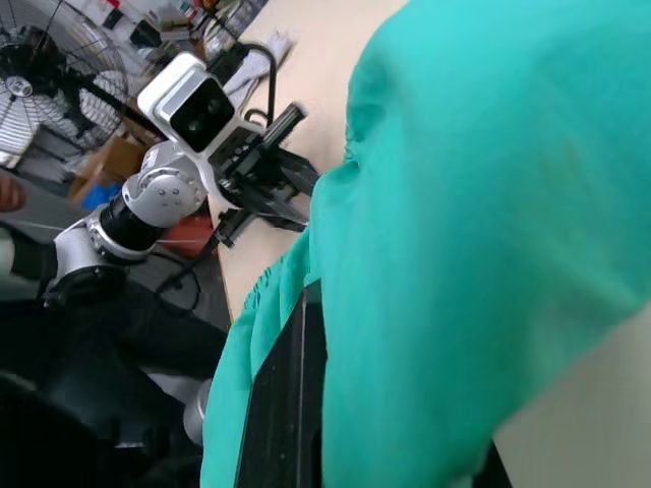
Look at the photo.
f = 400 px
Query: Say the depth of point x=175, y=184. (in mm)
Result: 354 mm
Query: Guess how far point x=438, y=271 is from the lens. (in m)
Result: 0.079 m
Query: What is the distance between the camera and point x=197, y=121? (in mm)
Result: 257 mm
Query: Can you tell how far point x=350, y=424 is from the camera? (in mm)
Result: 66 mm
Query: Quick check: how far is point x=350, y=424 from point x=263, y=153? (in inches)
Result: 9.1 in
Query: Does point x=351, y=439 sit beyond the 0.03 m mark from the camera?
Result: yes
